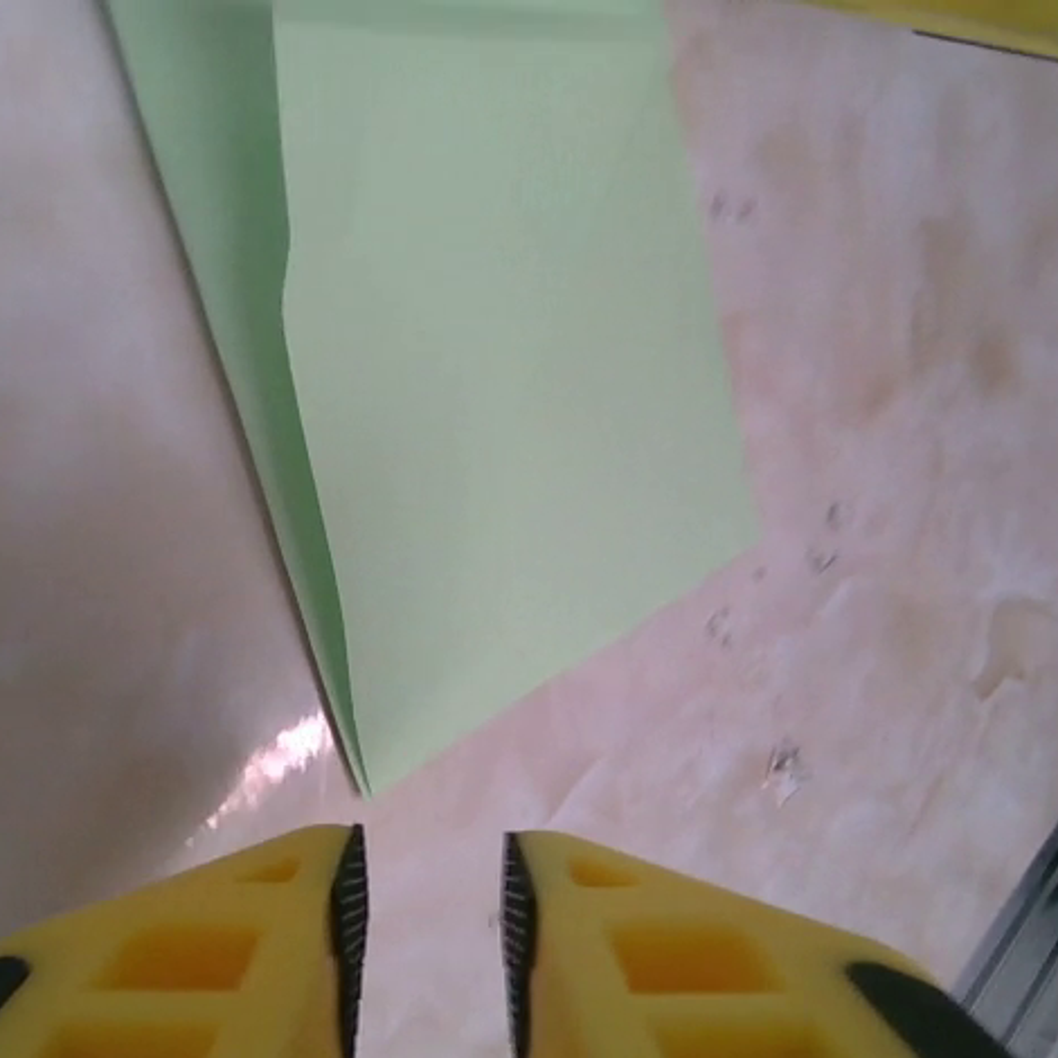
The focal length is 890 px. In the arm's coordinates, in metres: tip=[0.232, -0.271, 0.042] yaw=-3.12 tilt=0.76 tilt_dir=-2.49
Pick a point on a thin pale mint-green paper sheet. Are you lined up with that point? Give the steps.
Thin pale mint-green paper sheet: pixel (505, 377)
Spot straight below the gripper: (294, 797)
Gap right in the picture ≈ 0.035 m
Gap up in the picture ≈ 0.058 m
Picture right, in the arm's axes = (cos(yaw), sin(yaw)) = (cos(-3.12), sin(-3.12)) = (-1.000, -0.022)
Picture up, in the arm's axes = (-sin(yaw), cos(yaw)) = (0.022, -1.000)
Move = gap right · picture right + gap up · picture up = 0.035 · (-1.000, -0.022) + 0.058 · (0.022, -1.000) = (-0.034, -0.059) m
Target = tip + move = (0.232, -0.271) + (-0.034, -0.059) = (0.198, -0.330) m
Distance to move = √((-0.034)² + (-0.059)²) = 0.068 m
Lined up (within 0.02 m)? 0.068 ≥ 0.02, so no
